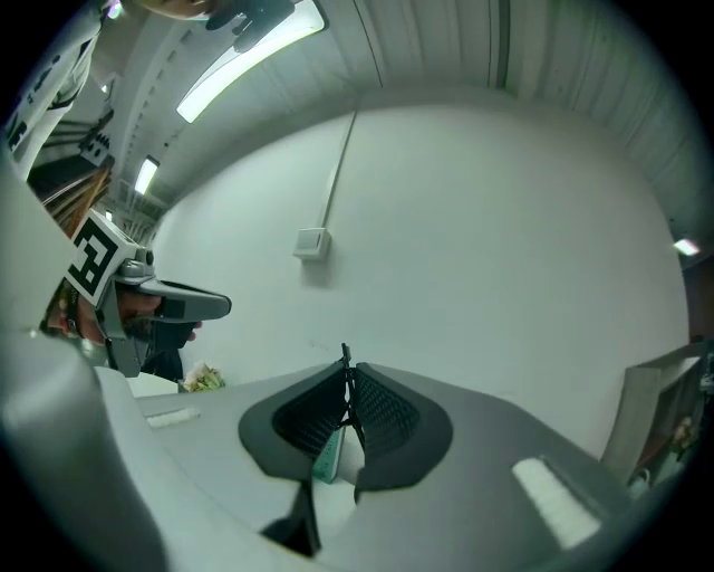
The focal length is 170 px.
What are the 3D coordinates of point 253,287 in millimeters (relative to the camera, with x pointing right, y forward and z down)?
(-339, 520, 20)

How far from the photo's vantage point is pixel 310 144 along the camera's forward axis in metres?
0.678

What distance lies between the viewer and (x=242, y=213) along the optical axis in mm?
679

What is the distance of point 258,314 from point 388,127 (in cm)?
86.9

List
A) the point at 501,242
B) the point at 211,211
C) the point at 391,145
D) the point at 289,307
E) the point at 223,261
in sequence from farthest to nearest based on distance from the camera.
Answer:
the point at 211,211 → the point at 223,261 → the point at 391,145 → the point at 289,307 → the point at 501,242

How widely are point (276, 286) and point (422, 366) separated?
0.449 m

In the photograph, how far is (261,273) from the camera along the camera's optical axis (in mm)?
525

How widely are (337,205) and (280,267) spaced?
265 mm

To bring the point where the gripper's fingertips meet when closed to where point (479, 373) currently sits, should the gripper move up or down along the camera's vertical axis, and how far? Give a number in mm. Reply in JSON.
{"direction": "down", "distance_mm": 136}

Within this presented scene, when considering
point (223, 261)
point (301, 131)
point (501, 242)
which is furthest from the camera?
point (301, 131)

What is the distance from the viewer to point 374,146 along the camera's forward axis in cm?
53.5

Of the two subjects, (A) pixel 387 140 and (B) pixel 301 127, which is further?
(B) pixel 301 127

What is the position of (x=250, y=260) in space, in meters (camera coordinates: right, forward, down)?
(-0.383, 0.562, -0.077)

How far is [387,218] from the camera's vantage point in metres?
0.434

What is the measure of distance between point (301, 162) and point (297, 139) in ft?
0.968

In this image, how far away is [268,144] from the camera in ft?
2.842

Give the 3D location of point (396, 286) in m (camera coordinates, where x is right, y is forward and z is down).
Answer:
(0.096, 0.380, 0.011)

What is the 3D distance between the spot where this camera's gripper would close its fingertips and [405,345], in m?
0.273

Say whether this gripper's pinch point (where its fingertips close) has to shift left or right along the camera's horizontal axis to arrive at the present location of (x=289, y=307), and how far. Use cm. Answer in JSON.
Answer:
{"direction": "left", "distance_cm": 17.5}

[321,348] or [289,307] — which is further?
[289,307]

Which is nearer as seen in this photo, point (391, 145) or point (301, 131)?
point (391, 145)

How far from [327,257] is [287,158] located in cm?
66.2

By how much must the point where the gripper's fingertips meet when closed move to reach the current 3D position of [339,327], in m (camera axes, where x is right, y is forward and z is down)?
(-0.028, 0.288, 0.057)

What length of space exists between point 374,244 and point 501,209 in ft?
1.183

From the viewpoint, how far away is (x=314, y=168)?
60.1cm

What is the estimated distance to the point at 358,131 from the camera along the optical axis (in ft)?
1.955

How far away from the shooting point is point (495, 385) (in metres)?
0.256
